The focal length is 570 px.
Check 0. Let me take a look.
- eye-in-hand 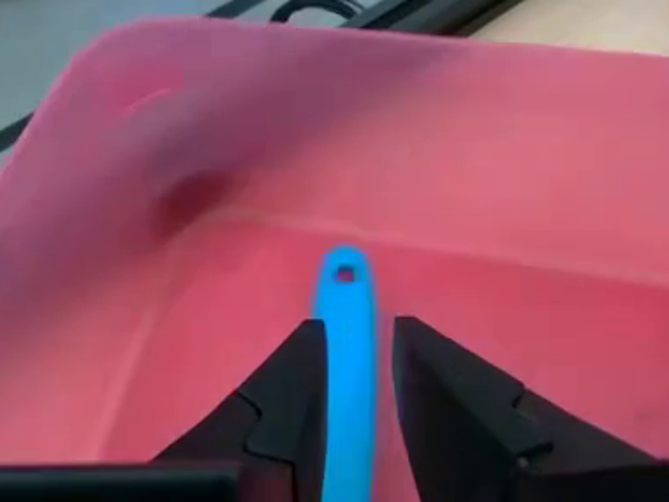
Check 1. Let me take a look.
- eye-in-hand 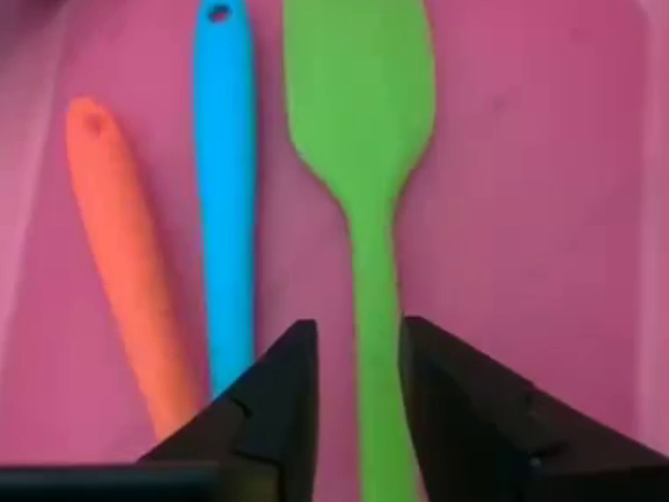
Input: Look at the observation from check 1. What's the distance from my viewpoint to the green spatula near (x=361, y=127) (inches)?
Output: 5.8 in
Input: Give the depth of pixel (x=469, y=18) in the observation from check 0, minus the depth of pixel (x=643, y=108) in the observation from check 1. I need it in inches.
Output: 2.5 in
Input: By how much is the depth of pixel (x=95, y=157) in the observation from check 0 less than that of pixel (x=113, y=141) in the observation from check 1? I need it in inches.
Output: 0.9 in
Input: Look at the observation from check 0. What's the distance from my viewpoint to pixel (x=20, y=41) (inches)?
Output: 61.2 in
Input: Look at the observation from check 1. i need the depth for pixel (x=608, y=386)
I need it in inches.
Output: 5.3 in
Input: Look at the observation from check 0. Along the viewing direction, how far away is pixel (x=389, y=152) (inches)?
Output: 6.1 in
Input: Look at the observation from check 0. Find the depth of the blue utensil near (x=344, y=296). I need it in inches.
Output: 5.9 in
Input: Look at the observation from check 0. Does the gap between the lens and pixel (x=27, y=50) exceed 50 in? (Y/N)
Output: Y
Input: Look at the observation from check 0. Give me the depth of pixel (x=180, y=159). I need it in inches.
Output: 6.2 in
